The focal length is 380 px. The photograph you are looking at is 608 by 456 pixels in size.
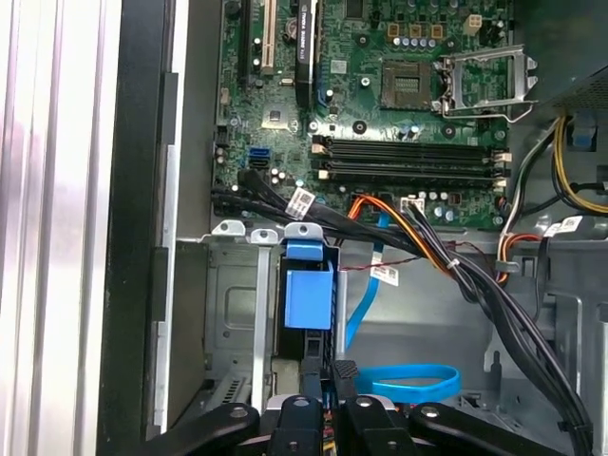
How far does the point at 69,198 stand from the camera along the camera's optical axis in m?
0.33

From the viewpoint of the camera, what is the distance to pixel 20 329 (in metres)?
0.33

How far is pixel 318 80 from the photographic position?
295mm

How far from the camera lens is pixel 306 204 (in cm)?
24.1

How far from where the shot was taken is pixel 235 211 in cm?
30.2

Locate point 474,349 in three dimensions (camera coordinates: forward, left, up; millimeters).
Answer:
(325, -150, -101)

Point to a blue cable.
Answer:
(408,383)

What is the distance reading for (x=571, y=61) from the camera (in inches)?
9.92

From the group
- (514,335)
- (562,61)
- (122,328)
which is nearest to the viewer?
(122,328)

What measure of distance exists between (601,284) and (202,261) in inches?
10.47

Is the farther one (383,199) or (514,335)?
(383,199)

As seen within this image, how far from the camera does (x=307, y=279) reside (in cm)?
17.1

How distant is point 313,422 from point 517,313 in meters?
0.18

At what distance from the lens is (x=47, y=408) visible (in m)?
0.33

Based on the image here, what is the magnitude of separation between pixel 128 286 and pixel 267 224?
0.17 m

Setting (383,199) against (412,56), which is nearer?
(383,199)

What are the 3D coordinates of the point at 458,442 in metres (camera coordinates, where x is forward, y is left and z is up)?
(0.100, -0.042, -0.056)

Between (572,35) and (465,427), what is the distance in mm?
276
